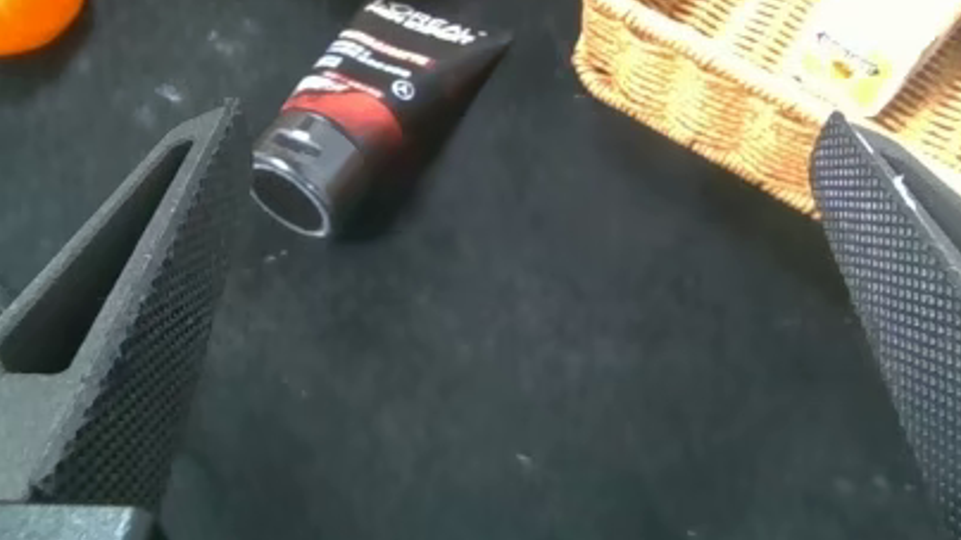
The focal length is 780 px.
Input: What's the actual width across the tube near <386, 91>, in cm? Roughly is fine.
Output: 5
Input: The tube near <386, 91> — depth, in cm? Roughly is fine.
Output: 32
